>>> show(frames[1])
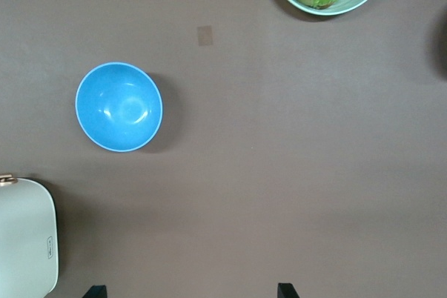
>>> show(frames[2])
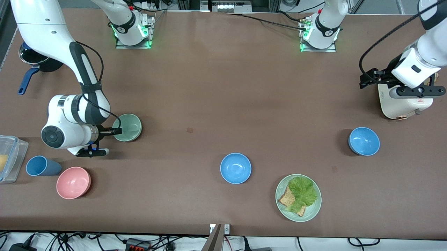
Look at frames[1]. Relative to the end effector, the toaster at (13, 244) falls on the left.
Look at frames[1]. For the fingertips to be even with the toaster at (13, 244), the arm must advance 25.5 cm.
